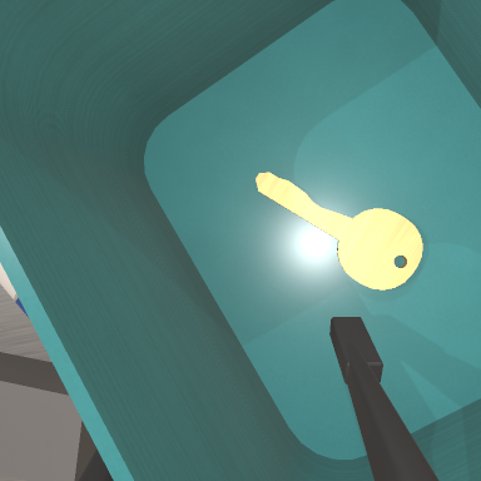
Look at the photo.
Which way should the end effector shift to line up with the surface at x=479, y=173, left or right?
To grasp the surface at x=479, y=173, the jaws have to slide right.
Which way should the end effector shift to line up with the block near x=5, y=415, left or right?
To grasp the block near x=5, y=415, the jaws have to slide left.
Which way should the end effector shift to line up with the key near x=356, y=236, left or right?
To grasp the key near x=356, y=236, the jaws have to slide right.
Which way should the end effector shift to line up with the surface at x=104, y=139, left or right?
To grasp the surface at x=104, y=139, the jaws have to slide left.
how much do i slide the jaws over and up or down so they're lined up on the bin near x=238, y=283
The alignment correction needed for the bin near x=238, y=283 in the end effector's frame is 0.5 centimetres to the left and 0.2 centimetres up.
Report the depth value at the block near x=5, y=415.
In this image, the depth of the block near x=5, y=415 is roughly 11.9 centimetres.
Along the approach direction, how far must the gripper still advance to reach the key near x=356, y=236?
In the gripper's forward direction, the gap from the tips to the key near x=356, y=236 measures 1.9 centimetres.
